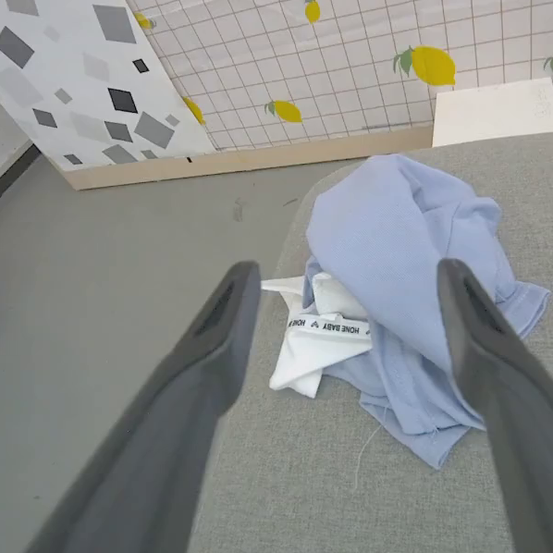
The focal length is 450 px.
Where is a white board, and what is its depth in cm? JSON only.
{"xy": [497, 112], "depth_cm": 83.1}
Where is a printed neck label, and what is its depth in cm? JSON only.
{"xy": [316, 333], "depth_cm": 30.5}
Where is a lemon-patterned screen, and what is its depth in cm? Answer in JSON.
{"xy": [479, 8], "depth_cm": 79.3}
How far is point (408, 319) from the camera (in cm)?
25.1
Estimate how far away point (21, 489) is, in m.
0.756
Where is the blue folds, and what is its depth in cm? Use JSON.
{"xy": [387, 232], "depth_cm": 26.6}
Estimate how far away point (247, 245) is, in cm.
100.0
